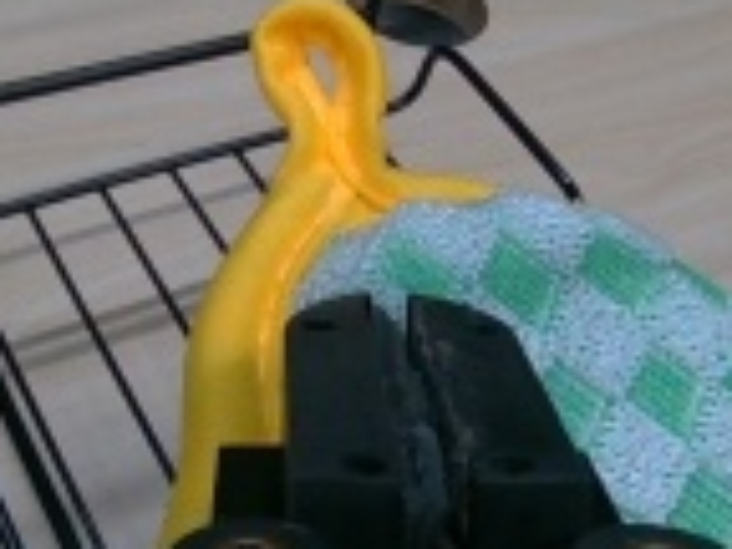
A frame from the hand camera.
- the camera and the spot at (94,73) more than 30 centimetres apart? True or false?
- False.
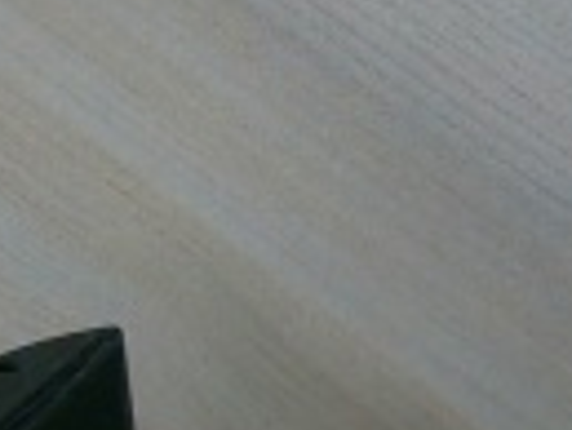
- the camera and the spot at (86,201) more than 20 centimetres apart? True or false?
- False.
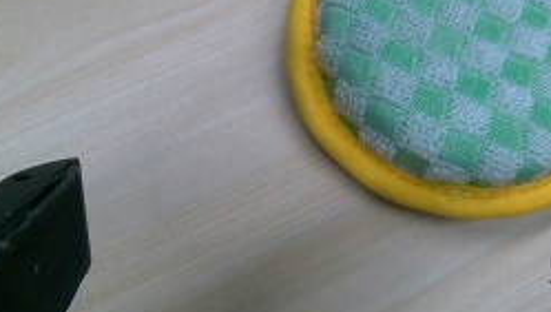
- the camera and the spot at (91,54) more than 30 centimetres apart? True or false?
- False.
